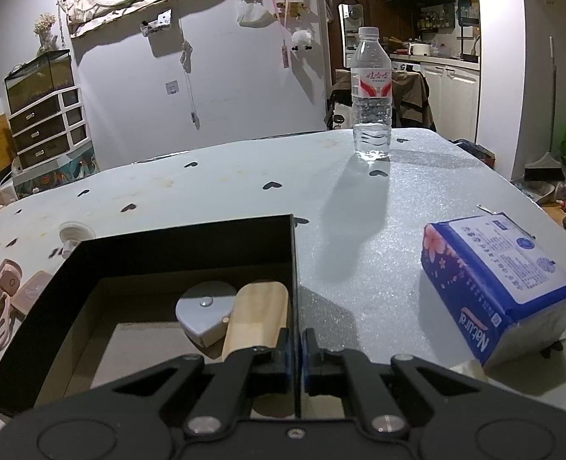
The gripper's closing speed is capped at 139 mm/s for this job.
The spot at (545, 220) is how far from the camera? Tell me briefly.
It's roughly 12 inches from the lens.
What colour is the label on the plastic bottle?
Red and white
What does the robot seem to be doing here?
It seems to be handling small items in or around an open black box on a table.
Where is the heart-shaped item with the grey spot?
It is inside the open box, next to a beige rounded object.
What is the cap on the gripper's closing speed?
The gripper's closing speed is capped at 139 mm/s.
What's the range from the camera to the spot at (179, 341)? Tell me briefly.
The depth is 9 inches.
